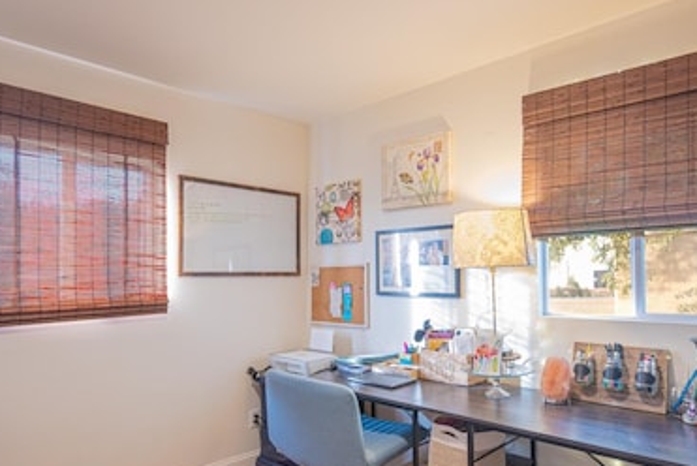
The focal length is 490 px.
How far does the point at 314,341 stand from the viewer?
331cm

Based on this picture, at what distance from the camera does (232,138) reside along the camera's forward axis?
10.6 feet

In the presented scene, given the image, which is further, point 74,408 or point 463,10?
point 74,408

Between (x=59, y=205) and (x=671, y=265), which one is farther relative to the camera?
(x=59, y=205)

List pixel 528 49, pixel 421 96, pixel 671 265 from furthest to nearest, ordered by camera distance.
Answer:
pixel 421 96, pixel 528 49, pixel 671 265

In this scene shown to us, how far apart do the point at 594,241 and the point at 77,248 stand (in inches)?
98.4

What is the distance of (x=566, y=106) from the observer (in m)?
2.23

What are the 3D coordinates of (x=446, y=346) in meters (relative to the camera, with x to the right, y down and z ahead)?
(0.51, 0.59, 2.45)

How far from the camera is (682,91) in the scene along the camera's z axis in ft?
6.24

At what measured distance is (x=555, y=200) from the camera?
2.22 m

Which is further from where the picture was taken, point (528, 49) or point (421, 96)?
point (421, 96)

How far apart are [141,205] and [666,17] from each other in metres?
2.67

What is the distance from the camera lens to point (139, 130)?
2788 mm

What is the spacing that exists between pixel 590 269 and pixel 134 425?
2.49 metres

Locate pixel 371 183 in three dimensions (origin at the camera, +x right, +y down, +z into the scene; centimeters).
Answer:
(16, -31, 316)

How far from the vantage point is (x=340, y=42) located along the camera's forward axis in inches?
94.8

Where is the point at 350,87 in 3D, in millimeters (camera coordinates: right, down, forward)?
(24, -848, 2954)

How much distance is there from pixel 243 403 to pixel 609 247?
235cm

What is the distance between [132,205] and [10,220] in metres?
0.55

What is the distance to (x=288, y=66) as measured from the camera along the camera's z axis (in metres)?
2.68

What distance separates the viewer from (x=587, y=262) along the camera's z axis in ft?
7.17

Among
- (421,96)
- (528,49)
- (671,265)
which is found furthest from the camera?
(421,96)

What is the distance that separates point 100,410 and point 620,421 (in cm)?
246
